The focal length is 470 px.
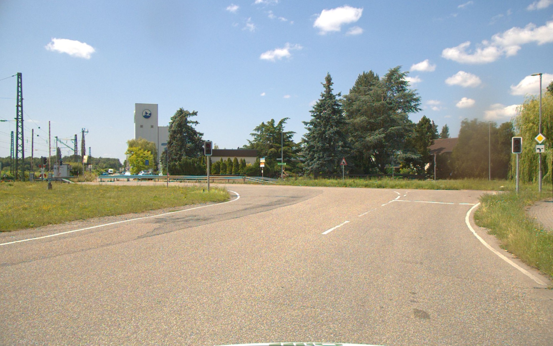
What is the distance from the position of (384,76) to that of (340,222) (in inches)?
2480

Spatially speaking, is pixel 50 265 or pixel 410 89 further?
pixel 410 89

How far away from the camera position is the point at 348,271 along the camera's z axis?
7094mm

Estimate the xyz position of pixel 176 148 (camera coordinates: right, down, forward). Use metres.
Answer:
(-15.23, -2.95, 67.75)

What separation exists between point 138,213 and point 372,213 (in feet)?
26.3

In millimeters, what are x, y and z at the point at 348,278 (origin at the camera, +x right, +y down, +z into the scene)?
(962, 1471, 6616)

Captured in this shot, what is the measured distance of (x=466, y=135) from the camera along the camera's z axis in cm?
7030

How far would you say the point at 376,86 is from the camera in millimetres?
74664

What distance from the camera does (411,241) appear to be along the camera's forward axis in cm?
1007

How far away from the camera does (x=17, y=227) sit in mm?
11489

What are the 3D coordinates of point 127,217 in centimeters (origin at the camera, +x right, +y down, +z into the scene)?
(-481, 140, 1461)

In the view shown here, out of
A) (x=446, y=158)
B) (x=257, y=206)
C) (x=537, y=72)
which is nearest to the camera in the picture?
(x=257, y=206)

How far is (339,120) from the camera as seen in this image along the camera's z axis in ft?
219

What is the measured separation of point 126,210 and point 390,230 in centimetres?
925

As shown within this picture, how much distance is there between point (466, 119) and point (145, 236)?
69.5 meters

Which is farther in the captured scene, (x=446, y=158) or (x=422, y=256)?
(x=446, y=158)

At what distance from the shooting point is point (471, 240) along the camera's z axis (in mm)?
10538

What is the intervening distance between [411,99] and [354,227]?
62428 mm

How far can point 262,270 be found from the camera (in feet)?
22.7

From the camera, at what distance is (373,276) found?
267 inches

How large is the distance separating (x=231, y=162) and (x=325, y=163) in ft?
43.1

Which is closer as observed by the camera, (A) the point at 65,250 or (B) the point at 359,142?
(A) the point at 65,250

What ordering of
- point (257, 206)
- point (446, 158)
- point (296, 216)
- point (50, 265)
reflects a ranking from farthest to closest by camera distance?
point (446, 158)
point (257, 206)
point (296, 216)
point (50, 265)
